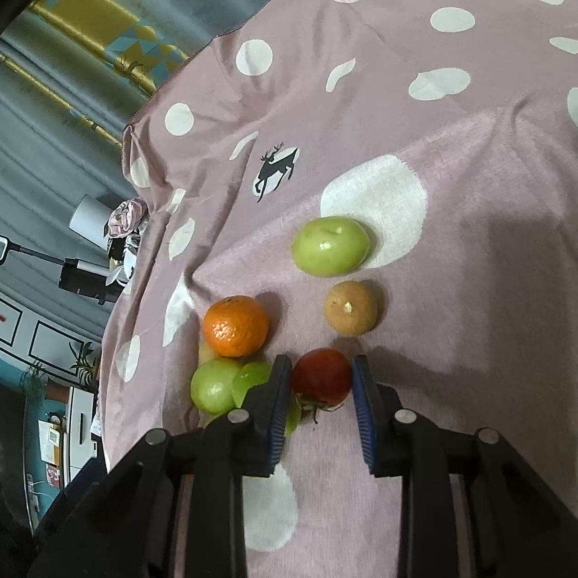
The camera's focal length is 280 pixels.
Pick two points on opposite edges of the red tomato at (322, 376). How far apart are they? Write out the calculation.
Physical size ≈ 2.7 cm
Endpoints: (310, 401), (337, 349)
Apparent size = √((337 − 310)² + (401 − 349)²) = 59 px
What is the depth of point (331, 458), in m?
0.120
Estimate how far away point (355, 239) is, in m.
0.143
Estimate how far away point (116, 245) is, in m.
0.576
